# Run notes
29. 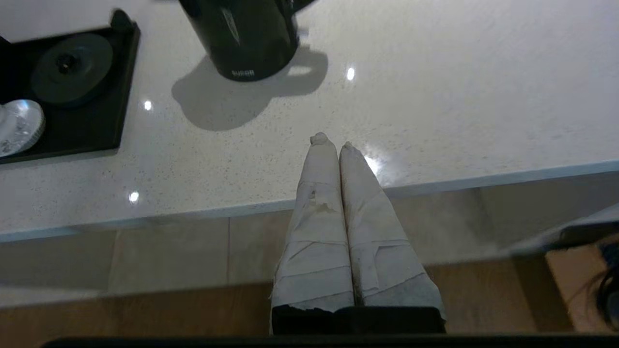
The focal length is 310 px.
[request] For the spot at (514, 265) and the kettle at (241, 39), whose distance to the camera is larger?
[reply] The spot at (514, 265).
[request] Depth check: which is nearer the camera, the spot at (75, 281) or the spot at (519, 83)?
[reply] The spot at (519, 83).
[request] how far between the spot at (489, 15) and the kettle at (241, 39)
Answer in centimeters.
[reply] Roughly 34.3 cm.
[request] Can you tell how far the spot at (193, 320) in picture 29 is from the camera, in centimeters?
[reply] Roughly 113.6 cm.
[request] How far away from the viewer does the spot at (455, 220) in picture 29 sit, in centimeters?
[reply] Roughly 115.8 cm.
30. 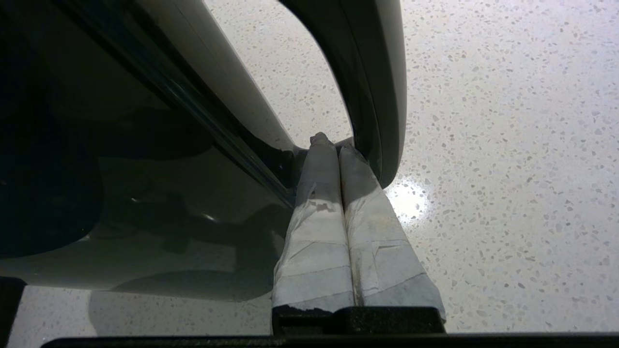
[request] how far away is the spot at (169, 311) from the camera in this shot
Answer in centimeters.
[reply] Roughly 22.3 cm.
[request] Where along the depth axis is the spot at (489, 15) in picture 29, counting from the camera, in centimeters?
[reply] Roughly 43.0 cm.
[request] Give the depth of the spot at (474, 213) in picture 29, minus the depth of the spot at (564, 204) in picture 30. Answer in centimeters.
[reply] 95.8 cm.
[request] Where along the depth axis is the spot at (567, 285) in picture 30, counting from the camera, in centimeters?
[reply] Roughly 17.8 cm.
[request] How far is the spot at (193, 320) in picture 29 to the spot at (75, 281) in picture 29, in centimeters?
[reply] Roughly 52.4 cm.
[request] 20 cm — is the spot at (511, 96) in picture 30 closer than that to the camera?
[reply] No.
